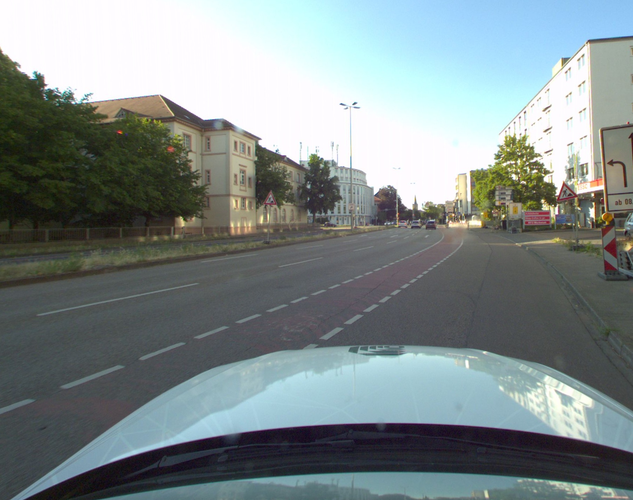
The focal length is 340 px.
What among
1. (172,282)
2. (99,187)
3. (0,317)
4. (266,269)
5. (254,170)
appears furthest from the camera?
(254,170)

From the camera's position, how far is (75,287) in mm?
8905

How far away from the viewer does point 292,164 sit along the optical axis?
66.8 meters

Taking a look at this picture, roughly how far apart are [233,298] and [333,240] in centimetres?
1955

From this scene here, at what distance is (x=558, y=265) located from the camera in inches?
371

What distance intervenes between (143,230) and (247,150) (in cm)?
1682

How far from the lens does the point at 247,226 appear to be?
45.6 m

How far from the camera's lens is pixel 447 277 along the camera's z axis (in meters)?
8.69

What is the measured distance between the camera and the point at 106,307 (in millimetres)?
6791

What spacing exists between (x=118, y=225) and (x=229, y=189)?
11579mm

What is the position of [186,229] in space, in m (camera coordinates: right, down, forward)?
(-14.08, -2.41, 41.14)

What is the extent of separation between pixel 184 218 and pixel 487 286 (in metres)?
36.1

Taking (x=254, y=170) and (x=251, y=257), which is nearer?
(x=251, y=257)

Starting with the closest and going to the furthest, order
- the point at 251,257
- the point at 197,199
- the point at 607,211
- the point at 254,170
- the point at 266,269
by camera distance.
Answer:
the point at 607,211
the point at 266,269
the point at 251,257
the point at 197,199
the point at 254,170

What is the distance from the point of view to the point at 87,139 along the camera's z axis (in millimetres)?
26055

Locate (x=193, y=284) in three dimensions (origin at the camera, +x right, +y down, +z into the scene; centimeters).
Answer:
(-279, 76, 873)

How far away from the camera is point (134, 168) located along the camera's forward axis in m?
25.8

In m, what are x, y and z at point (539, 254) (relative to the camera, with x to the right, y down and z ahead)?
(9.06, 0.21, 12.67)

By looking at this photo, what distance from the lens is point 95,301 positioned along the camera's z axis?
7.23 m

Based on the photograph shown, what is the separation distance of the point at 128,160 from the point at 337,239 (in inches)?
640

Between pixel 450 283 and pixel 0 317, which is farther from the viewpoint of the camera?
pixel 450 283

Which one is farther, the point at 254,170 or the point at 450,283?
the point at 254,170

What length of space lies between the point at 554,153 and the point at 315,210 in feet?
148
